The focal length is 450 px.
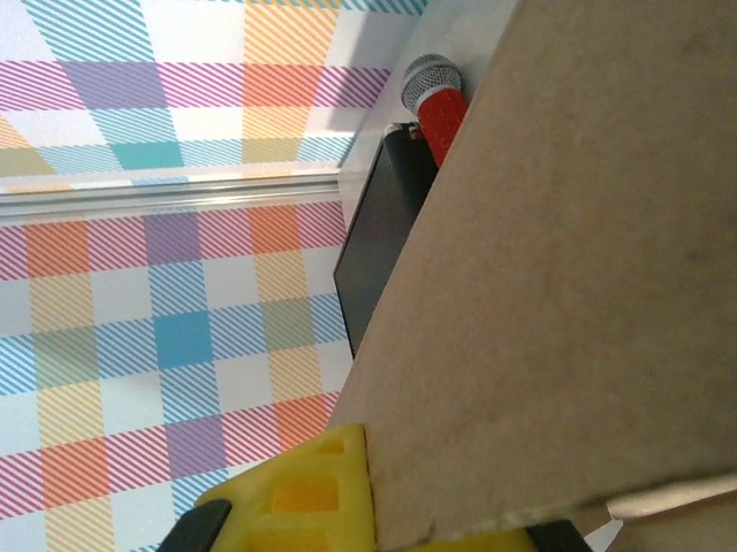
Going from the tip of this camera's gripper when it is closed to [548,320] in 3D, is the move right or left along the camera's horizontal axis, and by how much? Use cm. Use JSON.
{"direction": "right", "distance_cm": 1.8}

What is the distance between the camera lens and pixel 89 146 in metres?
0.596

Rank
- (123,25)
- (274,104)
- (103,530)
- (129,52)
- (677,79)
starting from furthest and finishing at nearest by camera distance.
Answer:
(103,530) → (274,104) → (129,52) → (123,25) → (677,79)

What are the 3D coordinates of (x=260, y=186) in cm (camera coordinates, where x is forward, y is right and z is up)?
(80.4, -18.2, 16.2)

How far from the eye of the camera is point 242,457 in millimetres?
745

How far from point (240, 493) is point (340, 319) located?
0.764 m

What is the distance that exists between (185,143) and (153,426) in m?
0.443

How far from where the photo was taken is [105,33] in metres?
0.407

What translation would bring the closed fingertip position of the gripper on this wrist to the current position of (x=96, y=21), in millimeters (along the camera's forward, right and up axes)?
(299, -235, 260)

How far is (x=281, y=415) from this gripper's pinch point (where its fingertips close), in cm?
72.3

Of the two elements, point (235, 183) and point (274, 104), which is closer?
point (274, 104)

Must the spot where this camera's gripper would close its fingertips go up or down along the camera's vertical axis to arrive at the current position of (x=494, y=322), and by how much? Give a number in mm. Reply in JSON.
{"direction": "up", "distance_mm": 29}

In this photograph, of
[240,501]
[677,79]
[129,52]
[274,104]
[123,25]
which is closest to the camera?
[677,79]

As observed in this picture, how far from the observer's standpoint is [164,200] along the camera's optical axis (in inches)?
29.79

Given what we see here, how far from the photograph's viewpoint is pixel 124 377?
71.8 cm

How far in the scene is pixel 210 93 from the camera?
1.725 feet

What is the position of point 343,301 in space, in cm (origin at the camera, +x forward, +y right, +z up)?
(59.1, -2.5, -3.2)

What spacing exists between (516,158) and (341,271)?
1.725 feet

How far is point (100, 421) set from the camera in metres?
0.699

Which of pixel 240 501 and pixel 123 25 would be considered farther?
pixel 123 25

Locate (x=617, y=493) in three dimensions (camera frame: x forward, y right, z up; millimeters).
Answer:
(35, 20, -17)

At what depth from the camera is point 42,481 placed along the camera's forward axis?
66.6cm

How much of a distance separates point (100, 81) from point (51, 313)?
41.3cm

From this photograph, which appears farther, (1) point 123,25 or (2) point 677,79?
(1) point 123,25

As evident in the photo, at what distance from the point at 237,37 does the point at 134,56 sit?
106 mm

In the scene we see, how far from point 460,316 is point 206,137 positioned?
2.103ft

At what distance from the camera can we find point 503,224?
2.39 inches
